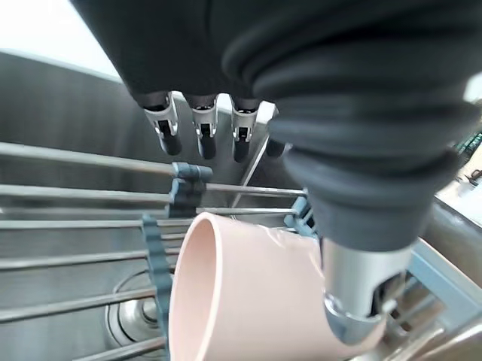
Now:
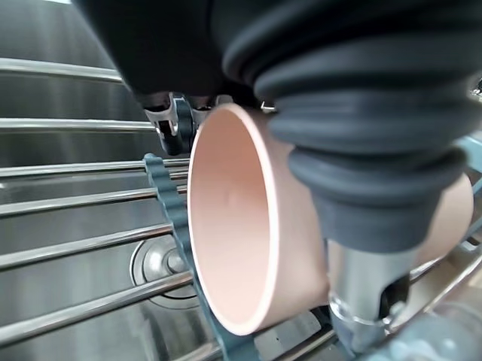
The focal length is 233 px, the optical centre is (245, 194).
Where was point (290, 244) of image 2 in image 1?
[242, 338]
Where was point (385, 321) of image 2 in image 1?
on the gripper
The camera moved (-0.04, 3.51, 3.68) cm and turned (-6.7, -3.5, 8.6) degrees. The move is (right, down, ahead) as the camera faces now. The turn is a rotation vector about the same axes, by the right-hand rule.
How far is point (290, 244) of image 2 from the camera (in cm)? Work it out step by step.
In image 1: (242, 338)
Lens distortion: small
Without the rotation = (242, 338) rotated by (6.7, 3.5, -8.6) degrees = (274, 301)
Parallax in y = 301 - 244 = 57 px
Pixels from centre = 301 - 194 = 107 px
Depth = (focal length * move down - pixels from centre * move ahead) / parallax = (233 * 3.51 - 107 * 3.68) / 57 = (817.83 - 393.76) / 57 = 424.07 / 57 = 7.4 cm
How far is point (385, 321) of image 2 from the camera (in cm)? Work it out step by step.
In image 1: it moves with the camera, so can't triangulate
Depth by eye ≈ 7.4 cm
